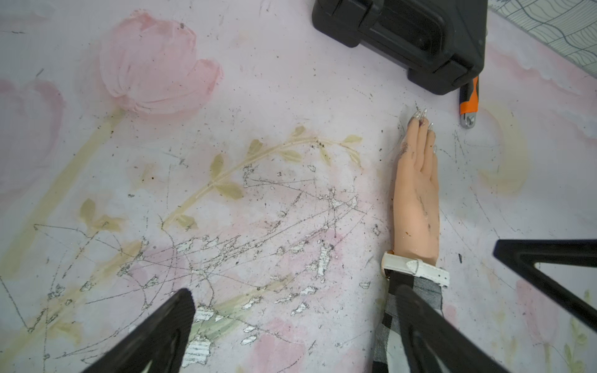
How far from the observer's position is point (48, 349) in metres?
0.17

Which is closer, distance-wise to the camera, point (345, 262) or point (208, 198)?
point (208, 198)

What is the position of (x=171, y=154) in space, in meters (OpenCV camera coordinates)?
(-0.124, -0.026, 0.210)

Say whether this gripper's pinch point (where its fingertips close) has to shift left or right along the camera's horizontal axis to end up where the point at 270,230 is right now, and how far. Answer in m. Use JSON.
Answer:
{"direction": "left", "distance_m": 0.027}

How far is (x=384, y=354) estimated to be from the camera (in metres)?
0.22

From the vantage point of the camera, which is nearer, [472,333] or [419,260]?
[419,260]

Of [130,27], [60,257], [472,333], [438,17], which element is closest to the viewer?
[60,257]

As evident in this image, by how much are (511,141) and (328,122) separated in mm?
356

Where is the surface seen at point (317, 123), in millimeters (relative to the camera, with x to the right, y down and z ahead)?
(29, -68, 263)

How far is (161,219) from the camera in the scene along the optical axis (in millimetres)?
200

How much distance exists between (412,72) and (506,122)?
0.23 meters

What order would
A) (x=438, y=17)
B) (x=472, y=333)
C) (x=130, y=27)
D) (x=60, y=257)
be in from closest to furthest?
(x=60, y=257) < (x=130, y=27) < (x=438, y=17) < (x=472, y=333)

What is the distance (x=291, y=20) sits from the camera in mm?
272

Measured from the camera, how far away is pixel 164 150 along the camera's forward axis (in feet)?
0.69

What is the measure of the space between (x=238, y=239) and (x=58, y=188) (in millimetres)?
159

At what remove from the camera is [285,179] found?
24.1cm

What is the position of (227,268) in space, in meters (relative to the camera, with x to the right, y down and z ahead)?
(-0.067, 0.082, 0.212)

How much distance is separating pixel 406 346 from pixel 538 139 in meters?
0.53

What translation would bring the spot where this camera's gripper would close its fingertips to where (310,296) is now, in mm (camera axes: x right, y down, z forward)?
(17, 68, 136)

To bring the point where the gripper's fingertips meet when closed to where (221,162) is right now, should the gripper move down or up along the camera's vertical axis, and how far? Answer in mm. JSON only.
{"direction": "up", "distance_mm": 70}

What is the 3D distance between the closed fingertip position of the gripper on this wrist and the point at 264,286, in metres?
0.14

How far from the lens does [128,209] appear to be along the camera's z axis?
19.4 centimetres

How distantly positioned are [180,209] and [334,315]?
198 mm

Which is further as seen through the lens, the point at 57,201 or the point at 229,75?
the point at 229,75

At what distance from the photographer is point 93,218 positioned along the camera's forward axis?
18.5 cm

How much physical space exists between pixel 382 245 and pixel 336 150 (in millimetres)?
127

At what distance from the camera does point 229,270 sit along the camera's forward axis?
8.33 inches
